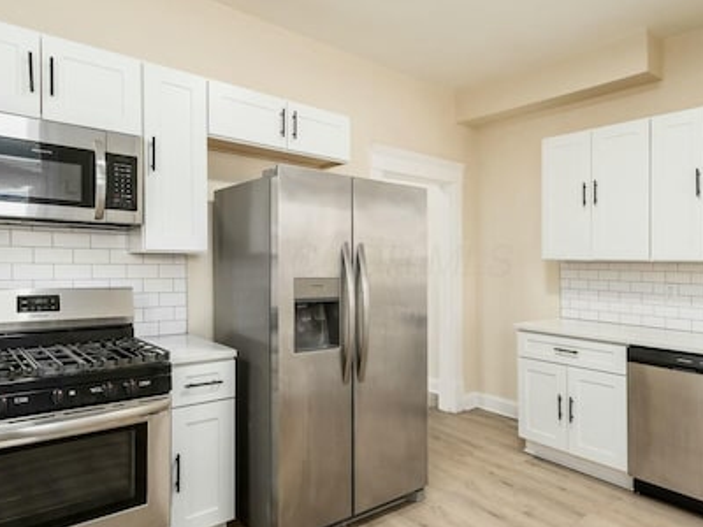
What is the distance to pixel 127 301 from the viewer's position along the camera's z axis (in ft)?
8.80

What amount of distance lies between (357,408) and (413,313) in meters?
0.61

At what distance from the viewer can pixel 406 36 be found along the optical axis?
3.47m

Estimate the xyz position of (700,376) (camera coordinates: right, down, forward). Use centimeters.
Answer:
(190, 62, 256)

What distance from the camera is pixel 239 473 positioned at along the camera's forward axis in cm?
274

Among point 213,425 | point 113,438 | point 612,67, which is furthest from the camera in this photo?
point 612,67

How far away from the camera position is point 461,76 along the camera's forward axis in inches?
164

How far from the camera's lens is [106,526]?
210 centimetres

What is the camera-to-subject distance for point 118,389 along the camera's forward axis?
6.86 ft

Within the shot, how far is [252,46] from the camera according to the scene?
3.31 meters

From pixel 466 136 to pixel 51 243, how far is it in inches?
137

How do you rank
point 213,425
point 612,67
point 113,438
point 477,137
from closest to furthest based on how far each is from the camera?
point 113,438 → point 213,425 → point 612,67 → point 477,137

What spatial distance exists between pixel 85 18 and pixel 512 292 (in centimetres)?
362

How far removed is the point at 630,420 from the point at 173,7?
143 inches

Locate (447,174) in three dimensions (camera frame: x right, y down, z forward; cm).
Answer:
(89, -81, 449)

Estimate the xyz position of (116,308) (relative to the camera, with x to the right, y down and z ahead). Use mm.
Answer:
(-1161, 224, 2654)

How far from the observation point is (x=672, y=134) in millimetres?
2949

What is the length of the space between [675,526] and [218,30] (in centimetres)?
386

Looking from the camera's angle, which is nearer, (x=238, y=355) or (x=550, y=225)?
(x=238, y=355)

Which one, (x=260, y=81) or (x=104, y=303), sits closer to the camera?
(x=104, y=303)

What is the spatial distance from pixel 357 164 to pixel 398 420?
1.98 m

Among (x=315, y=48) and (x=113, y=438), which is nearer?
(x=113, y=438)

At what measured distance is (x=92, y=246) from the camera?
107 inches
